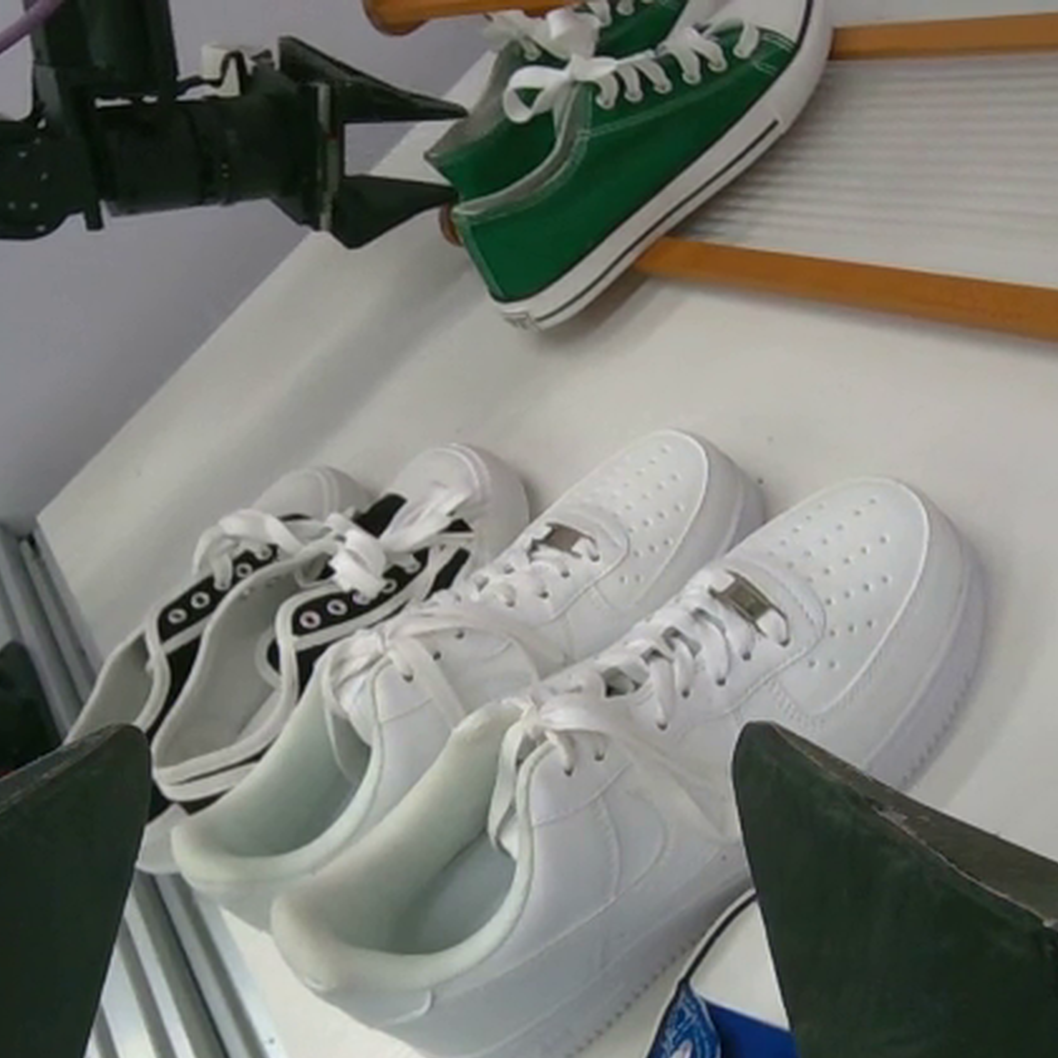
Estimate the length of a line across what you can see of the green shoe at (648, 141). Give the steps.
True size ≈ 9.9 cm
Opposite edges: (580, 60), (699, 201)
Size in pixels = √((699 - 580)² + (201 - 60)²) = 185 px
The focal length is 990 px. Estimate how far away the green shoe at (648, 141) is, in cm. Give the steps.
Depth = focal length · true size / size in pixels = 990 · 9.9 / 185 = 53.0 cm
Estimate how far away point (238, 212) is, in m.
0.879
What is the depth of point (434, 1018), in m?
0.319
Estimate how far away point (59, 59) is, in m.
0.487
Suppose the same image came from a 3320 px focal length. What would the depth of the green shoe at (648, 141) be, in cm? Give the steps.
Depth = focal length · true size / size in pixels = 3320 · 9.9 / 185 = 177.7 cm
